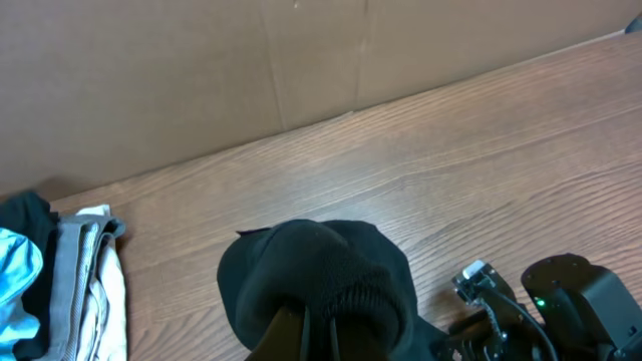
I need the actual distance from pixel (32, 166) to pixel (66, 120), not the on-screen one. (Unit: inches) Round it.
Around 5 inches.
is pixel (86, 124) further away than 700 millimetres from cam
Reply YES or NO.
NO
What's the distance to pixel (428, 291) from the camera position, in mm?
Pixel (428, 291) sits about 482 millimetres away.
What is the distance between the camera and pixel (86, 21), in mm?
323 millimetres or so.
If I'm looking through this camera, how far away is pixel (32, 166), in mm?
About 465 millimetres from the camera.
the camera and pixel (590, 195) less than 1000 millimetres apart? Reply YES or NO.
YES
